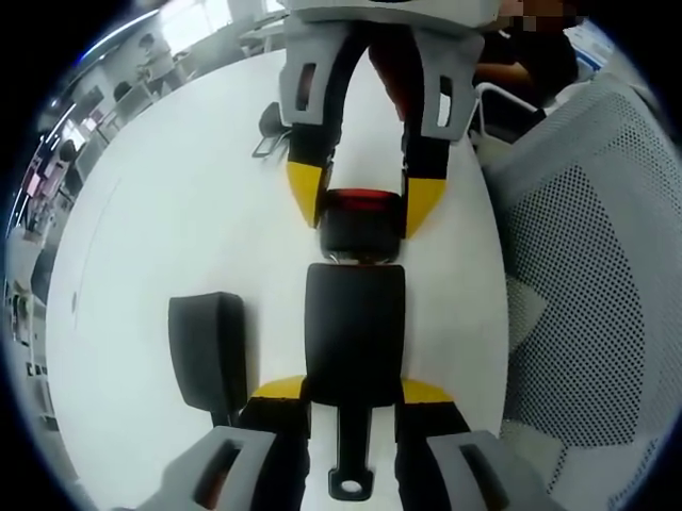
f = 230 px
**Distance from camera to the spot at pixel (468, 328): does it exceed 0.2 meters? Reply YES or NO.**
NO.

**Distance of the spot at pixel (249, 162) from the lens?**
0.18 meters.

**the depth at the spot at pixel (432, 292)?**
Around 0.14 meters.

**The spot at pixel (243, 203) closer than the spot at pixel (481, 273)? Reply YES or NO.**
NO.

**The spot at pixel (342, 160) — depth?**
Somewhere near 0.18 meters.

**Need depth of the spot at pixel (274, 253) from the camera.**
Around 0.15 meters.

